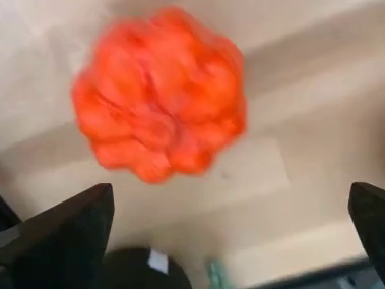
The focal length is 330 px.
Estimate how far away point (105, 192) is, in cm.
10.3
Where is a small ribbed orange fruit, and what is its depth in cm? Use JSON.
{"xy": [159, 93], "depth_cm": 12.5}
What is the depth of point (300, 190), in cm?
22.5
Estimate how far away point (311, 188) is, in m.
0.22
